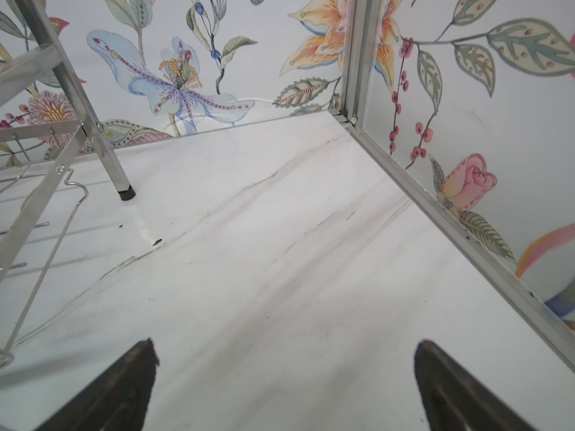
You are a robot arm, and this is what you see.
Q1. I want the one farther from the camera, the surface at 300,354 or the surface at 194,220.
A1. The surface at 194,220.

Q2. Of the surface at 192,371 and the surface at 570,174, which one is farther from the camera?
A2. The surface at 570,174.

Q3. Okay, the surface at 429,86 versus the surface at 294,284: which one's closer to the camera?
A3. The surface at 294,284.

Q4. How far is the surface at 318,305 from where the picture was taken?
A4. 21.1 centimeters.

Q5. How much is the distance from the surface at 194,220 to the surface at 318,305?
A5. 15.3 centimeters.

